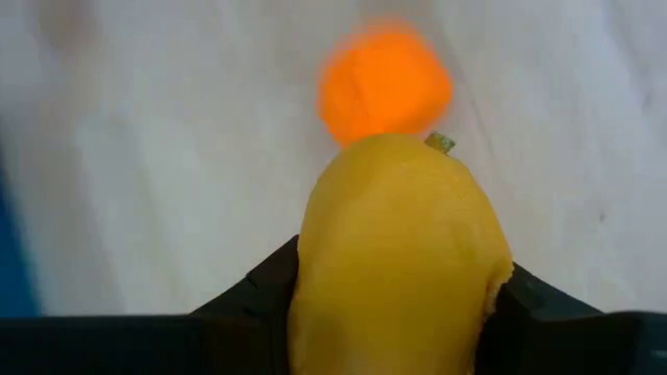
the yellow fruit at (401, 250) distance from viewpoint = 0.074 m
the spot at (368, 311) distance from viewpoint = 0.074 m
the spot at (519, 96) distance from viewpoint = 0.226 m
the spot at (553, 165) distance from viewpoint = 0.222 m
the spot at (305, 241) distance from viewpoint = 0.087 m
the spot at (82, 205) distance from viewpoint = 0.245 m
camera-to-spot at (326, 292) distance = 0.074 m
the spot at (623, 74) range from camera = 0.222 m
